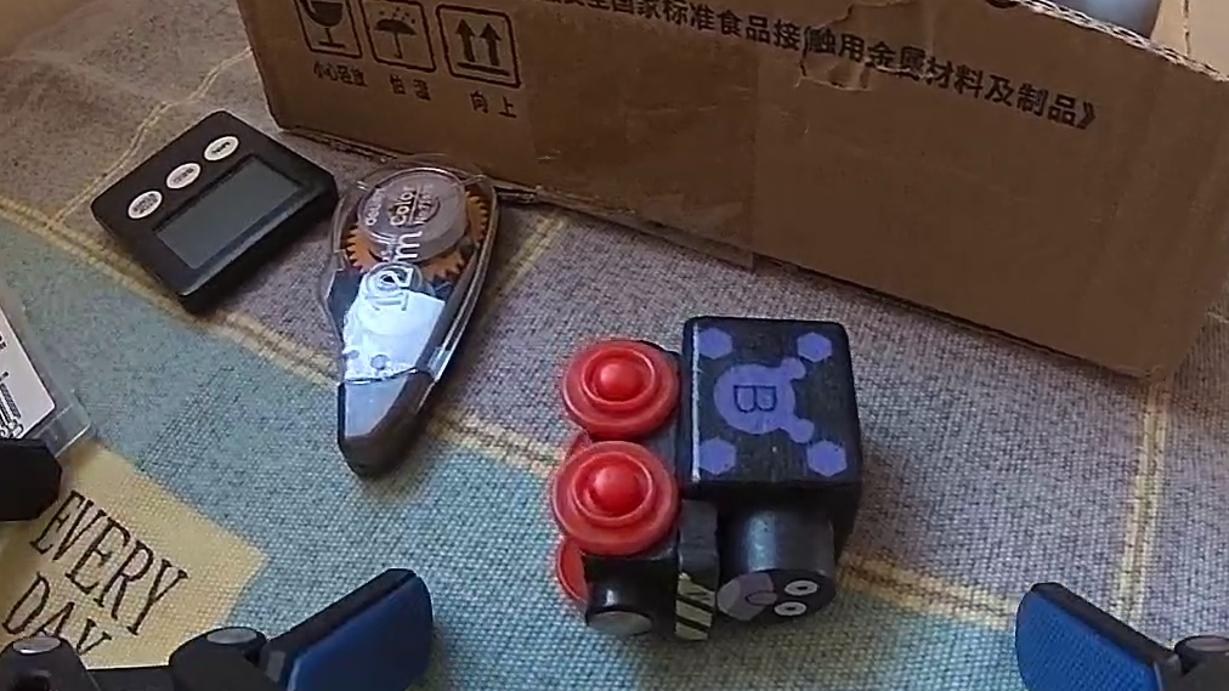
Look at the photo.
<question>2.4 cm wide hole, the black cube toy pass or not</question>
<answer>No.</answer>
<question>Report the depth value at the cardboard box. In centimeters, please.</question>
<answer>15.9 cm.</answer>
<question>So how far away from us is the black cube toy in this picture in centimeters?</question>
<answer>13.7 cm.</answer>
